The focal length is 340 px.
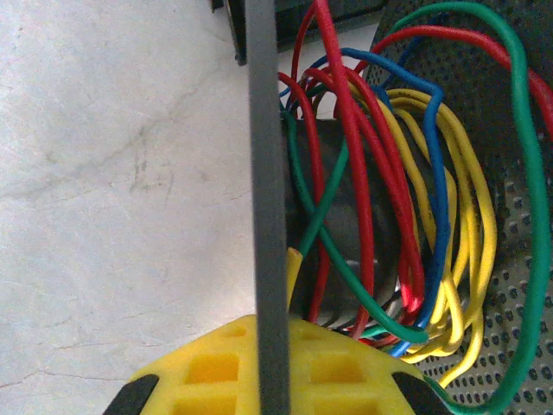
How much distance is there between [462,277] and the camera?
0.347ft

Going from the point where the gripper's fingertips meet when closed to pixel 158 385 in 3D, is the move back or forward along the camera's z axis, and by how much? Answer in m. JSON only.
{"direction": "back", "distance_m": 0.034}

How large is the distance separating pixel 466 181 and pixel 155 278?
19.9 cm

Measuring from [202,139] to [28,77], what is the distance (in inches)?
4.81

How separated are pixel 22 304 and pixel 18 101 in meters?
0.135

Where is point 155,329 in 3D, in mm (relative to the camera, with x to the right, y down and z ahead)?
(-80, 83, 232)

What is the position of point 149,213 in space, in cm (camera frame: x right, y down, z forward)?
(-8.4, 0.4, 23.4)

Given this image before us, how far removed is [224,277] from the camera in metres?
0.239

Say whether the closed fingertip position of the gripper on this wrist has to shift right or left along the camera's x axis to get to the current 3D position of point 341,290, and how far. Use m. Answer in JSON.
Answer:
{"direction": "right", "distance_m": 0.021}

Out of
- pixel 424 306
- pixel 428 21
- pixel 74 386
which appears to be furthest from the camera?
pixel 74 386

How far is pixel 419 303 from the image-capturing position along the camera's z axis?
0.096 metres

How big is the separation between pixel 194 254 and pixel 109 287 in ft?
0.200

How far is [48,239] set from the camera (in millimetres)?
225

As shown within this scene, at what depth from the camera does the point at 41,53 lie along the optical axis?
0.227 meters

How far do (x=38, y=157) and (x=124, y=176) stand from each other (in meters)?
0.057

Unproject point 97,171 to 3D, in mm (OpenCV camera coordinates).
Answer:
(-119, -25, 230)

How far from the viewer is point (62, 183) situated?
22.7 centimetres

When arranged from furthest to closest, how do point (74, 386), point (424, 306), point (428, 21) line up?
1. point (74, 386)
2. point (428, 21)
3. point (424, 306)

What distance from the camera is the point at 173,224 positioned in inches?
9.27

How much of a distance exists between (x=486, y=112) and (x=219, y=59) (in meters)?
0.191

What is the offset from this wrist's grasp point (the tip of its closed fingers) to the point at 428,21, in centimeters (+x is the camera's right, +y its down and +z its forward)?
(5.8, -10.6, 3.4)

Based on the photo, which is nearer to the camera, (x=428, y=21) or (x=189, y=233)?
(x=428, y=21)

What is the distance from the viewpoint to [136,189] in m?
0.233

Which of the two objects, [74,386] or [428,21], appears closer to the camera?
[428,21]

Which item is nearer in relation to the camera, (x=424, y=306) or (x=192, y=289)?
(x=424, y=306)

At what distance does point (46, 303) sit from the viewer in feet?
0.734

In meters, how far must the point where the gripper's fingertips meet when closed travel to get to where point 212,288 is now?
0.152
